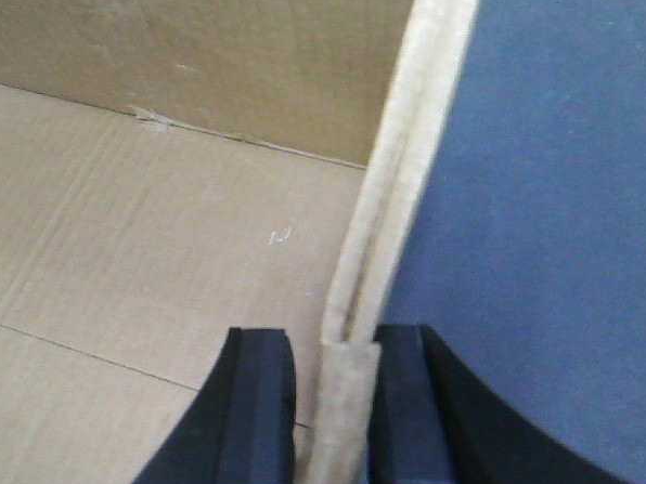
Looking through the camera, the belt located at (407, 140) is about 0.099 m away.
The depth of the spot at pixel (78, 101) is 0.352 m.
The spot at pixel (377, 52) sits 0.223 m from the camera.
